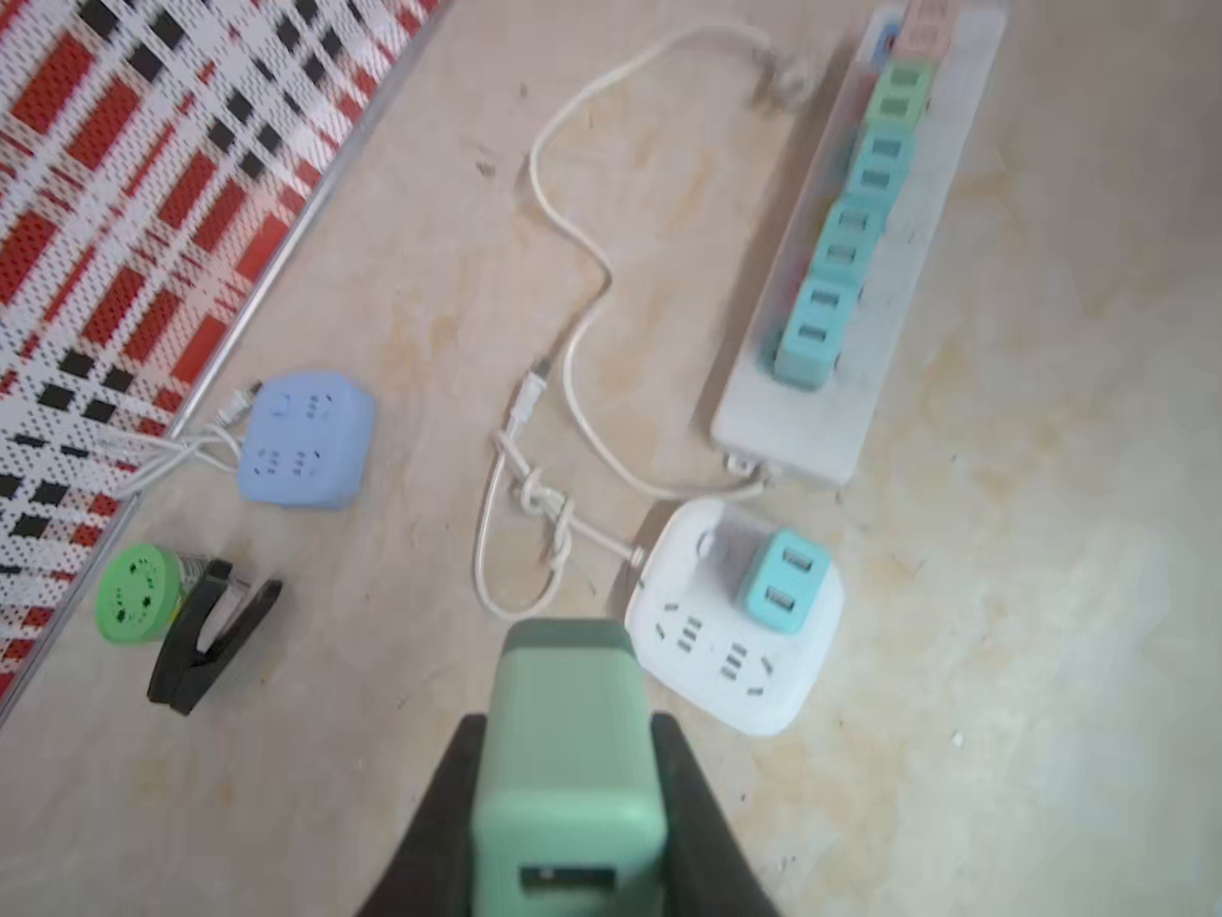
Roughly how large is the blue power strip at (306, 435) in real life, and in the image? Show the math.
Actual span ≈ 9.8 cm
Opposite edges: (296, 505), (316, 372)
Apparent span = √((316 − 296)² + (505 − 372)²) = 134 px
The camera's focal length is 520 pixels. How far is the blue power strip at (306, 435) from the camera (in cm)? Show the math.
Depth = focal length × actual span ÷ apparent span = 520 × 9.8 ÷ 134 = 38.0 cm
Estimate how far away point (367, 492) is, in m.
0.40
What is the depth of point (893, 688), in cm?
27.1
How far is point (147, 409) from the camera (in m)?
0.50
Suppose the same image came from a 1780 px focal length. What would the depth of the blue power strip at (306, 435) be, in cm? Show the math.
Depth = focal length × actual span ÷ apparent span = 1780 × 9.8 ÷ 134 = 130.2 cm
